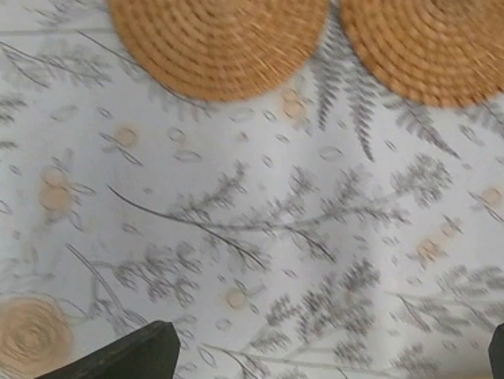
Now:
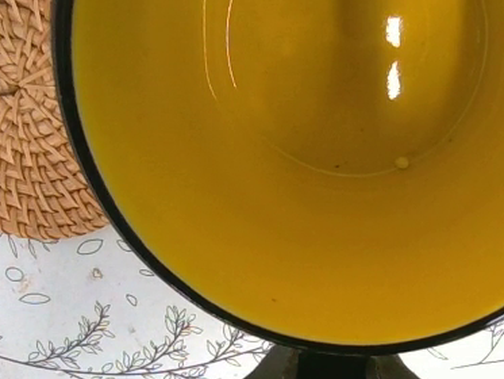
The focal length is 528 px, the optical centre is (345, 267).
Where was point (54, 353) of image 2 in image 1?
[191, 207]
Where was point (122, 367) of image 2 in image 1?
[247, 221]
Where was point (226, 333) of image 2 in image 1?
[337, 192]
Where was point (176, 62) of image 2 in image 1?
out of view
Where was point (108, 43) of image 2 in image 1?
out of view
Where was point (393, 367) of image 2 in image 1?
on the gripper
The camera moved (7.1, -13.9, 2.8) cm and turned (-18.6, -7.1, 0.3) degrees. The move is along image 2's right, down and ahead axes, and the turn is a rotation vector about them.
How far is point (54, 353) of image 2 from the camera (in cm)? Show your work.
Same point in image 1: (191, 207)
Lens distortion: small
Without the rotation = (191, 207) rotated by (18.6, 7.1, -0.3) degrees = (249, 25)
Shift in y = 25 - 353 = -328 px
Pixels from centre = 25 - 267 = -242 px
Depth = (focal length × move down - pixels from centre × move ahead) / shift = (528 × (-13.9) - (-242) × 2.8) / (-328) = (-7339.2 - (-677.6)) / (-328) = -6661.6 / (-328) = 20.3 cm
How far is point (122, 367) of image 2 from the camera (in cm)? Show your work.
Same point in image 1: (247, 221)
Lens distortion: small
Without the rotation = (247, 221) rotated by (18.6, 7.1, -0.3) degrees = (308, 39)
Shift in y = 39 - 367 = -328 px
Pixels from centre = 39 - 267 = -228 px
Depth = (focal length × move down - pixels from centre × move ahead) / shift = (528 × (-13.9) - (-228) × 2.8) / (-328) = (-7339.2 - (-638.4)) / (-328) = -6700.8 / (-328) = 20.4 cm
